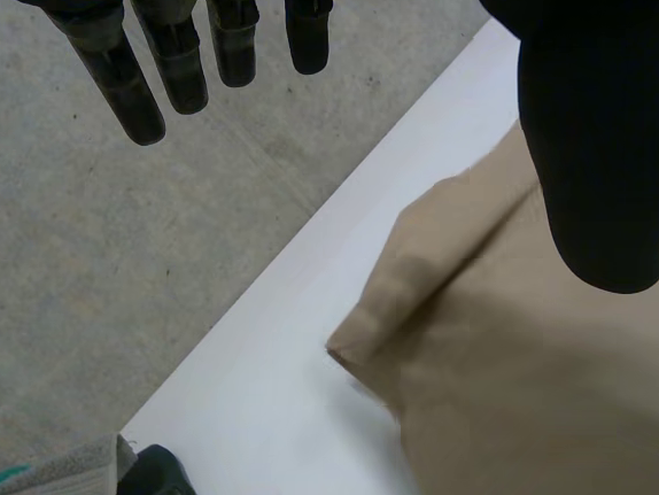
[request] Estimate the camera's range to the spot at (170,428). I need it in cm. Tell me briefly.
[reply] The estimated depth of the spot at (170,428) from the camera is 49.0 cm.
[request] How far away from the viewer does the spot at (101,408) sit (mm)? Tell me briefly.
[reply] The estimated depth of the spot at (101,408) from the camera is 605 mm.
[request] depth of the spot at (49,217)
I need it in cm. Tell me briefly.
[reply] Relative to the camera, the spot at (49,217) sits at a depth of 55.7 cm.
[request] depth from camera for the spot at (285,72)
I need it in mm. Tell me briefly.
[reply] The spot at (285,72) appears at a camera distance of 651 mm.
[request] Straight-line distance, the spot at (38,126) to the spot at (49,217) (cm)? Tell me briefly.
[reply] The Euclidean distance from the spot at (38,126) to the spot at (49,217) measures 11.1 cm.
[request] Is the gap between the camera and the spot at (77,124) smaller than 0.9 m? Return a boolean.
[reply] True
